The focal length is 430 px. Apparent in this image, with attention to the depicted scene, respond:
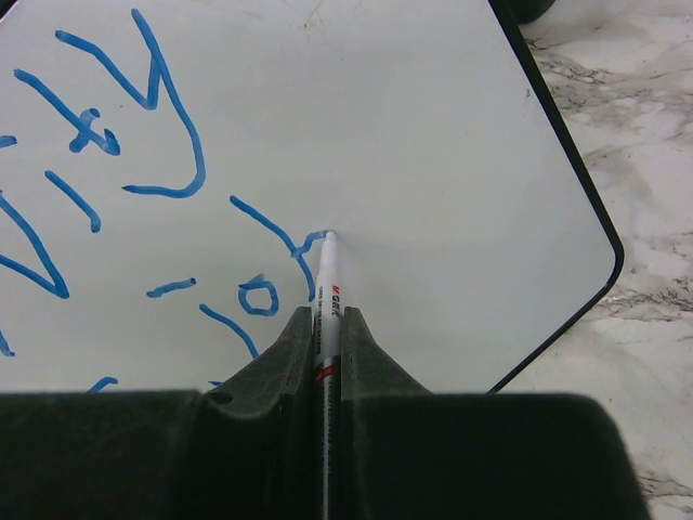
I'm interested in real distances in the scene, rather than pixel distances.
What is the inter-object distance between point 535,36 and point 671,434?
29.0cm

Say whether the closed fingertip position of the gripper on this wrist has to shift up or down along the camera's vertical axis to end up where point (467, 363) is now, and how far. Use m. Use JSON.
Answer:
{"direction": "down", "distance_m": 0.042}

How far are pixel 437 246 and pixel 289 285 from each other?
7.6 centimetres

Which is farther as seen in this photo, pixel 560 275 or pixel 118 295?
pixel 560 275

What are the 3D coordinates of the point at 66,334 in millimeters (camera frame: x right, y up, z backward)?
(-116, -30, -173)

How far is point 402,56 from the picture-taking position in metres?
0.166

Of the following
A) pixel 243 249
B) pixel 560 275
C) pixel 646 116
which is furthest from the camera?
pixel 646 116

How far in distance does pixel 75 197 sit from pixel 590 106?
1.054 ft

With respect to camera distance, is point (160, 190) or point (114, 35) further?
point (160, 190)

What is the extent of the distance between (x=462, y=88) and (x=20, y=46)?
6.21 inches

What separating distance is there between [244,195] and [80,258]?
0.066 meters

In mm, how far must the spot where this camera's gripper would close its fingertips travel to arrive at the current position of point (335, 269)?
24

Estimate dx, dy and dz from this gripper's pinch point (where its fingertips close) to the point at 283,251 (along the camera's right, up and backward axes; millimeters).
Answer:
(-23, 24, -37)

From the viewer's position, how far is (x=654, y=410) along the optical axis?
27.1 cm

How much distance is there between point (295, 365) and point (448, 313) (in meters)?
0.160

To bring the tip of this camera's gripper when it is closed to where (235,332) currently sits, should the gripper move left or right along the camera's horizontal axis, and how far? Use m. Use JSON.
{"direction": "left", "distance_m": 0.046}

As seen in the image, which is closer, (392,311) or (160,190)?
(160,190)

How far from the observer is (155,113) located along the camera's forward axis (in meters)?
0.149

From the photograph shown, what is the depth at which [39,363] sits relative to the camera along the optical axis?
0.574 ft

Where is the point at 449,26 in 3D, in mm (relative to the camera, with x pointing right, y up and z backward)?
(39, 93, -166)

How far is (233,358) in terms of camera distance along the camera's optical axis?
0.202 meters

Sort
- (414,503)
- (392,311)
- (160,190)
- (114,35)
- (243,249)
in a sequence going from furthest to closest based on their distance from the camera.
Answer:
(392,311), (243,249), (160,190), (114,35), (414,503)

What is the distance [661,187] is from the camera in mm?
284

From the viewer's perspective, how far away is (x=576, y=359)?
0.934ft

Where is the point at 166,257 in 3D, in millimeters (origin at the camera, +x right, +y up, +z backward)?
(-74, 2, -171)

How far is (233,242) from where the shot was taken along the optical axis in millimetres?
177

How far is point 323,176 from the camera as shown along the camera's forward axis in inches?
6.99
